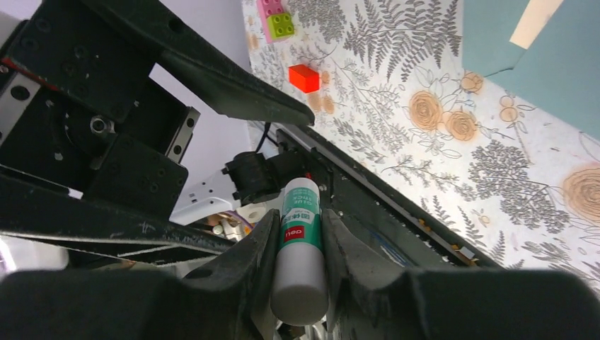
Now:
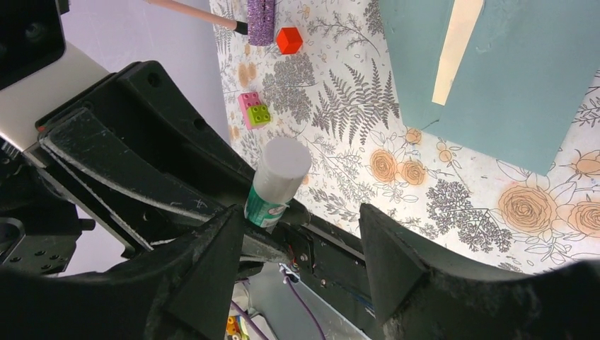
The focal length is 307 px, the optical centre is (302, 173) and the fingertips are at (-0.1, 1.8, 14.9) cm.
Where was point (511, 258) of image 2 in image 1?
[560, 241]
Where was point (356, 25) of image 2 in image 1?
out of view
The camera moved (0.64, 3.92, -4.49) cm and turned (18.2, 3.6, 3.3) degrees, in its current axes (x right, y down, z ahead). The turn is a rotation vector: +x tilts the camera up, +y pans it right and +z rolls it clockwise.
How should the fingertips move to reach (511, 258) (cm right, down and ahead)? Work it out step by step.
Match in image 1: (560, 241)
Lens distortion: small
With the camera's turn undone = (560, 241) rotated by (-18.2, -3.6, -3.3) degrees = (563, 331)
Parallax in y = 331 − 258 = 73 px
Pixels from centre = 331 − 173 = 158 px
Depth = (focal length × move down − pixels from centre × move ahead) ÷ parallax = (307 × 3.92 − 158 × (-4.49)) ÷ 73 = (1203.44 − (-709.42)) ÷ 73 = 1912.86 ÷ 73 = 26.2 cm
Right of the camera ≈ 18.1 cm
Down from the camera ≈ 7.3 cm
From the fingertips = (right, down, depth) − fingertips = (18.1, 7.3, 26.2) − (-0.1, 1.8, 14.9) = (18.2, 5.5, 11.3) cm
Between the fingers? no
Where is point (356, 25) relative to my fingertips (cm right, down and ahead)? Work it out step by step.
Match in image 1: out of view, so can't triangulate
Depth ≈ 33.6 cm
Right of the camera ≈ 5.9 cm
Down from the camera ≈ -16.4 cm
From the fingertips = (right, down, depth) − fingertips = (5.9, -16.4, 33.6) − (-0.1, 1.8, 14.9) = (6.0, -18.2, 18.7) cm
Between the fingers? no
